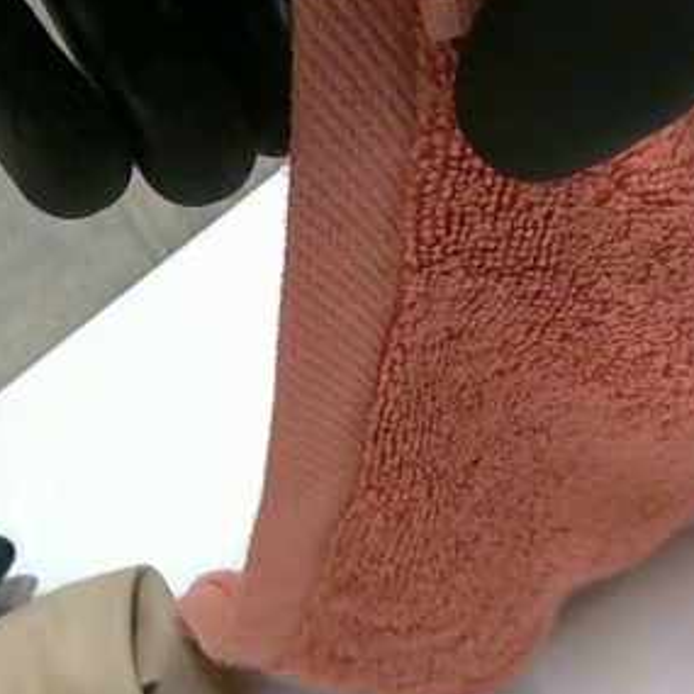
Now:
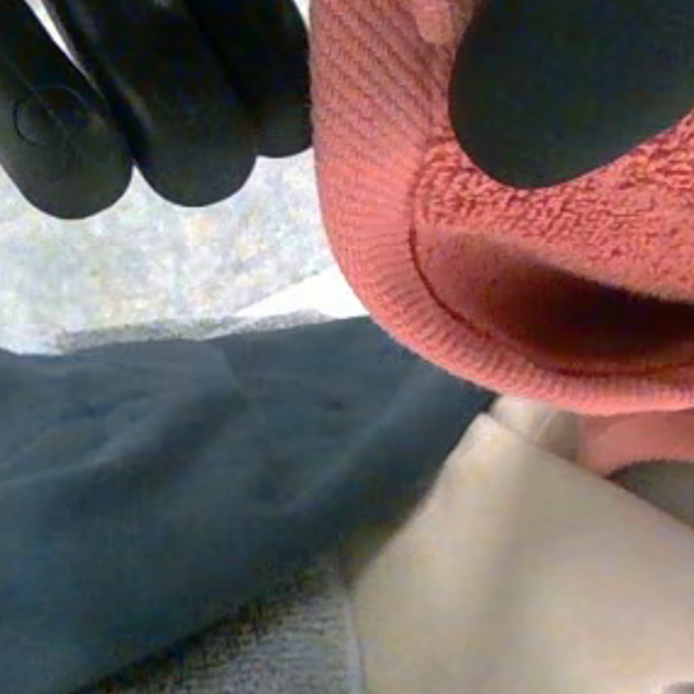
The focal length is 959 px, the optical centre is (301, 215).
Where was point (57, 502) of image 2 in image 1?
out of view
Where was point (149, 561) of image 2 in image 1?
out of view
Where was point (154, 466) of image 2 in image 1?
out of view
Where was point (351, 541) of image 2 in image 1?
out of view
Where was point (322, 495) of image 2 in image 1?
out of view
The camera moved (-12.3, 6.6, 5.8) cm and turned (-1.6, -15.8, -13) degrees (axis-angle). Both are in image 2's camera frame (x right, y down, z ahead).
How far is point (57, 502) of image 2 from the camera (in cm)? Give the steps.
Match in image 1: out of view, so can't triangulate
Depth: about 24.3 cm
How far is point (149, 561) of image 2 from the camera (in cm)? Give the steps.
Match in image 1: out of view, so can't triangulate
Depth: about 24.3 cm
